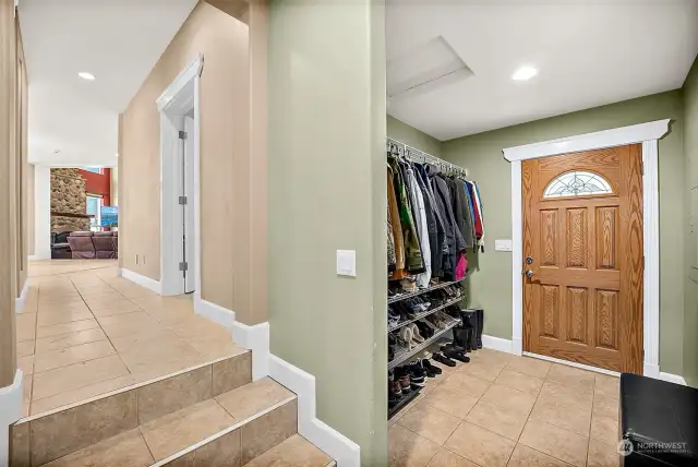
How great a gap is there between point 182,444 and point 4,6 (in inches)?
68.0

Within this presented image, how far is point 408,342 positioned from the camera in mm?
2365

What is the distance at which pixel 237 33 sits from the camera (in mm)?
1861

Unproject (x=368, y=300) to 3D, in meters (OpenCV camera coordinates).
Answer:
(0.08, 0.28, 1.25)

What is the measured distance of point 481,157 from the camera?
3408 millimetres

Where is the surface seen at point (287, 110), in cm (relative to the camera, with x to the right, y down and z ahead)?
(-33, -66, 160)

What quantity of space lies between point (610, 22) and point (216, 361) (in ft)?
9.30

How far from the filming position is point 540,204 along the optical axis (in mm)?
3039

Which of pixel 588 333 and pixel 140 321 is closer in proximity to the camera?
pixel 140 321

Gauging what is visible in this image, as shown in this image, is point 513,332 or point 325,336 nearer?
point 325,336

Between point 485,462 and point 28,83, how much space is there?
18.4 feet

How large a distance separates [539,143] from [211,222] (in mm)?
3182

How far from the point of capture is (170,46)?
280cm

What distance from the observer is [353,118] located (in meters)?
1.28

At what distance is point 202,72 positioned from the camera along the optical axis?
91.0 inches

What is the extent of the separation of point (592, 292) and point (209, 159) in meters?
3.54

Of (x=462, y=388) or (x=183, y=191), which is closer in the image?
(x=462, y=388)

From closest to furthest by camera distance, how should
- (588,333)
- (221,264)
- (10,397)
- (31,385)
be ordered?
(10,397), (31,385), (221,264), (588,333)

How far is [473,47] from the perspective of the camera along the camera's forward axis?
1.90 metres

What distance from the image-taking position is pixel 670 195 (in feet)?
7.84

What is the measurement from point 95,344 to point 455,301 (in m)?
2.90

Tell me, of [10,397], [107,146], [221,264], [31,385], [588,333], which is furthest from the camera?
[107,146]

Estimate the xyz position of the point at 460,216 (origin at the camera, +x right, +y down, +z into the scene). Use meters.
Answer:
(1.03, -0.16, 2.73)
